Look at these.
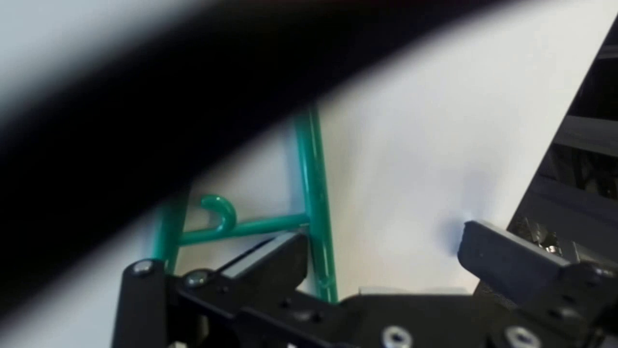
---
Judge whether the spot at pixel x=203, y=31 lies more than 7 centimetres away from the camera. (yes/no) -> yes
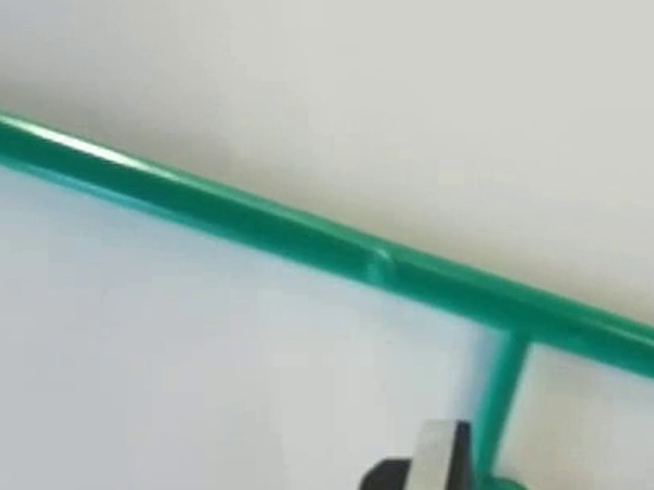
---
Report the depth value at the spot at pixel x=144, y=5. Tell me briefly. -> About 21.1 centimetres from the camera.
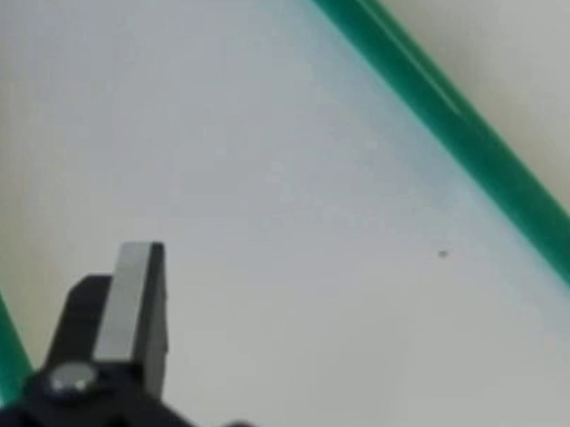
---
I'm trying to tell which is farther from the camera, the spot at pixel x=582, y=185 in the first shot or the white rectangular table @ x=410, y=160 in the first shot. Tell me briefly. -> The spot at pixel x=582, y=185 in the first shot, by depth.
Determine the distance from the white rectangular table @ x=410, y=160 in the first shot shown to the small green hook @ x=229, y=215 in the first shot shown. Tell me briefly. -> About 7.2 centimetres, straight-line.
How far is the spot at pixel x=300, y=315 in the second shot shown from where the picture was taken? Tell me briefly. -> Approximately 20.9 centimetres.
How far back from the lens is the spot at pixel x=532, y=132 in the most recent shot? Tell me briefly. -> About 19.6 centimetres from the camera.
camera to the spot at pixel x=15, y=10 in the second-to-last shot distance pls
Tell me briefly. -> Around 21.7 centimetres.
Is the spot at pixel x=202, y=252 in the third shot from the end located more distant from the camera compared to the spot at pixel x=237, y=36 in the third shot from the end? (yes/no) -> yes
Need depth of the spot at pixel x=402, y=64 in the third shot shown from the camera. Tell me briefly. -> I'd say 19.1 centimetres.
